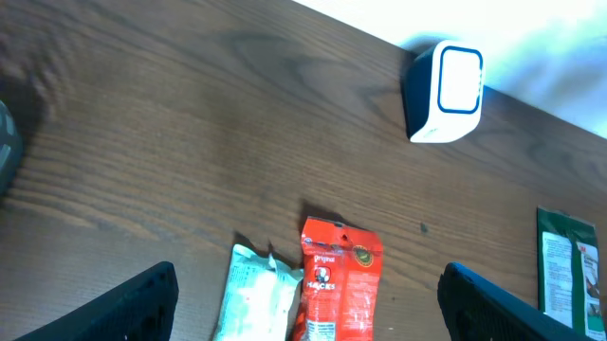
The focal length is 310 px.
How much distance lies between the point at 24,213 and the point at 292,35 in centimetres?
36.2

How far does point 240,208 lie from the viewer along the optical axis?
0.354 metres

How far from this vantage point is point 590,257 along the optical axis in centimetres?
50.4

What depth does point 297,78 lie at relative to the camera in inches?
16.25

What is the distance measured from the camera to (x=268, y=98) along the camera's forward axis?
39.3 cm

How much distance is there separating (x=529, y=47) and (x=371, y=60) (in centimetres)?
22.5

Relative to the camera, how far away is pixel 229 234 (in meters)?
0.345

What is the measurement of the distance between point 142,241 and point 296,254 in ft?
0.547

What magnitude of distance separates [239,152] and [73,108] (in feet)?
0.579

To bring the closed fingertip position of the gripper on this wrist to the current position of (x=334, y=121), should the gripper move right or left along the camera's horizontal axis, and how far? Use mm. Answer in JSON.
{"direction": "right", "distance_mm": 39}

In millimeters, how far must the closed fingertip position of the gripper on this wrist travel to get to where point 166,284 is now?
43

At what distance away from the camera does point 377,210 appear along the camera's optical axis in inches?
16.23

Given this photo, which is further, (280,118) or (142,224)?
(280,118)

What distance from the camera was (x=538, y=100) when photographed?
0.550 m

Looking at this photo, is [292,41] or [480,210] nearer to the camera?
[292,41]

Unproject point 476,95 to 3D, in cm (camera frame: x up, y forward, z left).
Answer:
(10.3, 41.3, -23.1)

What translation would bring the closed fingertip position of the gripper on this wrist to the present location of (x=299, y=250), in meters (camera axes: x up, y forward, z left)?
(-0.061, 0.272, 0.007)

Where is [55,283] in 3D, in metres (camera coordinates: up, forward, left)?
(-0.106, 0.285, 0.235)

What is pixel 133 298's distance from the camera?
0.250ft

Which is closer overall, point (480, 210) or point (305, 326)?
point (305, 326)

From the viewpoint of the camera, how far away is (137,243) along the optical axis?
31.4 cm

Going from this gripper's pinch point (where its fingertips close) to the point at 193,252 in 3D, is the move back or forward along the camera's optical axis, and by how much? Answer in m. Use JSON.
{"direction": "forward", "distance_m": 0.234}

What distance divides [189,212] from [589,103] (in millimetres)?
673

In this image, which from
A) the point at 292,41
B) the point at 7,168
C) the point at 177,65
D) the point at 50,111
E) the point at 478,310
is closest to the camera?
the point at 478,310

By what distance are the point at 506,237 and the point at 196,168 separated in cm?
47.1

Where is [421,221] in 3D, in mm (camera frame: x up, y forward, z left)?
(-71, 433, -163)

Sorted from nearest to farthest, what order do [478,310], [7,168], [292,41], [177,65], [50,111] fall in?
[478,310], [7,168], [50,111], [177,65], [292,41]
